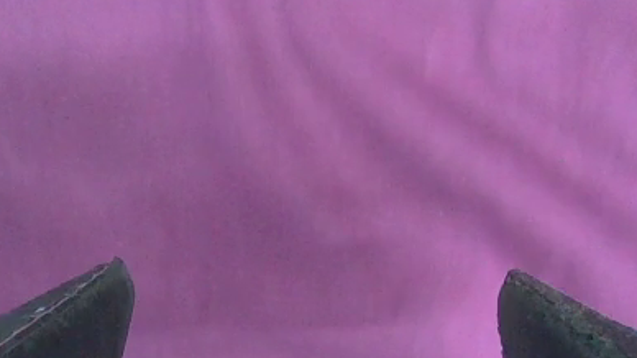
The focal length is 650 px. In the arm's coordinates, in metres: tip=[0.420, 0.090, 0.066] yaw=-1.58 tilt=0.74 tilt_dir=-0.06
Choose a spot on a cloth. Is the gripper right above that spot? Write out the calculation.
Cloth: pixel (339, 63)
Where the gripper would land: (306, 242)
Gap right in the picture ≈ 0.009 m
Gap up in the picture ≈ 0.053 m
Picture right, in the arm's axes = (cos(yaw), sin(yaw)) = (cos(-1.58), sin(-1.58)) = (-0.009, -1.000)
Picture up, in the arm's axes = (-sin(yaw), cos(yaw)) = (1.000, -0.009)
Move = gap right × picture right + gap up × picture up = 0.009 × (-0.009, -1.000) + 0.053 × (1.000, -0.009) = (0.053, -0.009) m
Goal = tip + move = (0.420, 0.090) + (0.053, -0.009) = (0.473, 0.081) m
Distance to move = √(0.053² + (-0.009)²) = 0.054 m
Lined up (within 0.02 m)? 0.054 ≥ 0.02, so no
